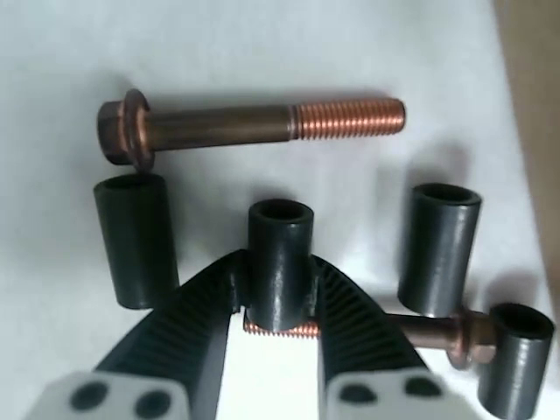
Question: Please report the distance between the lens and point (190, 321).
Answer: ~10 centimeters

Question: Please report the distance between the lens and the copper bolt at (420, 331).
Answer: ~13 centimeters

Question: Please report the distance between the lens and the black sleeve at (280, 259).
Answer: ~12 centimeters

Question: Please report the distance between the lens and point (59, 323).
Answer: ~15 centimeters

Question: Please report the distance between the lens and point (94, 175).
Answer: ~12 centimeters

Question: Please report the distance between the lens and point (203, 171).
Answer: ~13 centimeters

